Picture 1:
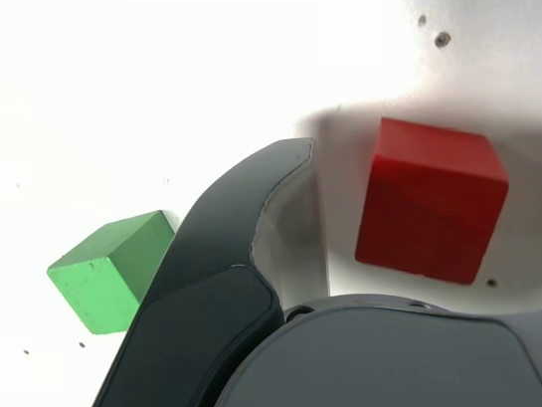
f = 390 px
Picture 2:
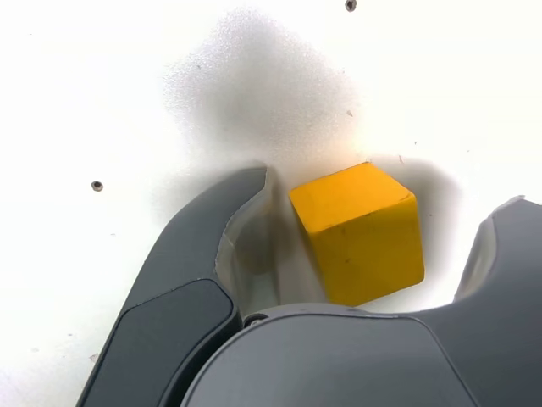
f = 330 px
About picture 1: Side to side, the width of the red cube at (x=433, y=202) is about 0.039 m.
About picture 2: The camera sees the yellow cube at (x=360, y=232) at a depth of 0.119 m.
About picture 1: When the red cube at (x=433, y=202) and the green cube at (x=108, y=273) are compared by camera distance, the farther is the green cube.
